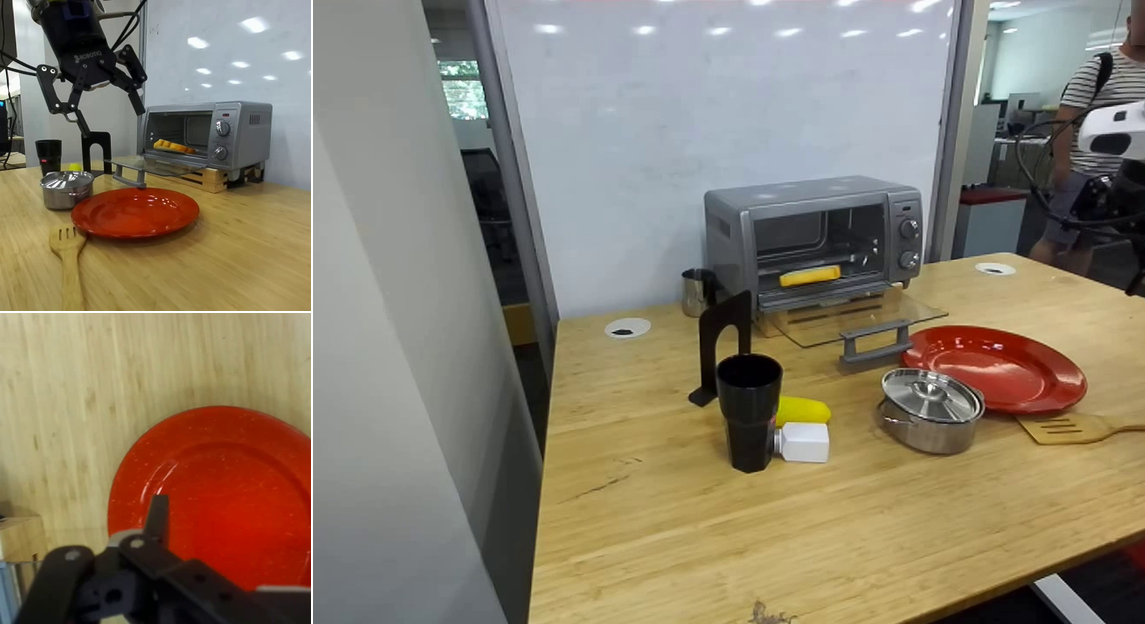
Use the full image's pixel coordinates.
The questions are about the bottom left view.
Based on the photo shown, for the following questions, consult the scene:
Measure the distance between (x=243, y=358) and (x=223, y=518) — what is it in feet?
0.532

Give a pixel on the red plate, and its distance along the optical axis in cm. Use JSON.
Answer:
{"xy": [228, 516], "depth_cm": 36.7}

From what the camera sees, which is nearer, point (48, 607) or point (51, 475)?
point (48, 607)

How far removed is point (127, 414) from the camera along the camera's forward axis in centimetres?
40.8

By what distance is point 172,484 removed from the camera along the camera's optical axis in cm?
39.1

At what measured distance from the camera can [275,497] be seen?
1.116ft

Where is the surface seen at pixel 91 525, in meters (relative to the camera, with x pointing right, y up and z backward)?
(-0.076, -0.069, -0.453)

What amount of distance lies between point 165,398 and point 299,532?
0.631 feet

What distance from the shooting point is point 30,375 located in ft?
1.508

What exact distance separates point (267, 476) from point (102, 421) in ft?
0.647

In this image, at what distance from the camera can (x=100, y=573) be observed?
0.370ft

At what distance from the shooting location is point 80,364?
426mm

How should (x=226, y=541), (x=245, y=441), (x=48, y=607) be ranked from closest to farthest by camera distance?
1. (x=48, y=607)
2. (x=245, y=441)
3. (x=226, y=541)

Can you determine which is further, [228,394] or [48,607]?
[228,394]

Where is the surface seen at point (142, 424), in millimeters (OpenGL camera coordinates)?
(-13, 49, -402)

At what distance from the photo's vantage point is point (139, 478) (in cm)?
39.6

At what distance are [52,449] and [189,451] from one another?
0.598ft

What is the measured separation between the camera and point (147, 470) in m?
0.391
